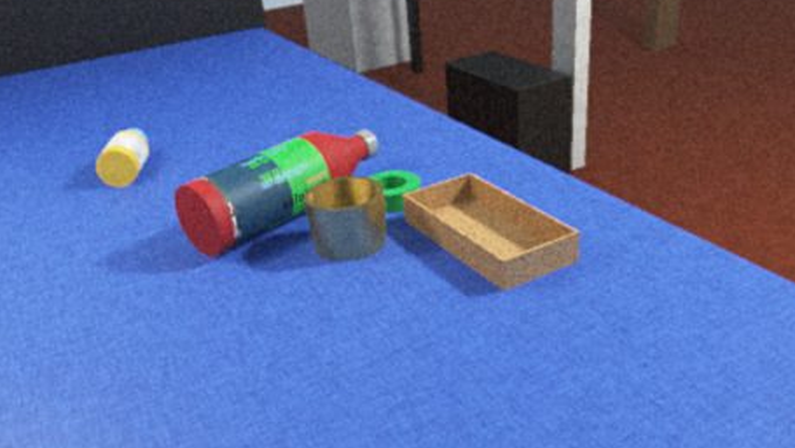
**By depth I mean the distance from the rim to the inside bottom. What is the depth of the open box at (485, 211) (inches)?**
~1.0 inches

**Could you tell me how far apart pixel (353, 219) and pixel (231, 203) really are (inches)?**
~4.3 inches

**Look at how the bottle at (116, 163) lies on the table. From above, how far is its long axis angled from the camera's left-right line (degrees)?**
~85°

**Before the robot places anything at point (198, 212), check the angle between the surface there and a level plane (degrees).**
~90°

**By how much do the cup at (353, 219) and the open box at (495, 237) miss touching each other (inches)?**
~1.0 inches

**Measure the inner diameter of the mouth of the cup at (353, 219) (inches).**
~2.3 inches

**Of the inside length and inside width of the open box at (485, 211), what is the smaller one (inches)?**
~2.7 inches

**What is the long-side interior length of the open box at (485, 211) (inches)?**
~5.8 inches

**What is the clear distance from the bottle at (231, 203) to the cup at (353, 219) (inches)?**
~1.0 inches

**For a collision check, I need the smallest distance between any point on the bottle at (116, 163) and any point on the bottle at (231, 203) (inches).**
~6.6 inches

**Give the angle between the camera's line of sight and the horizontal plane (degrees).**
~27°

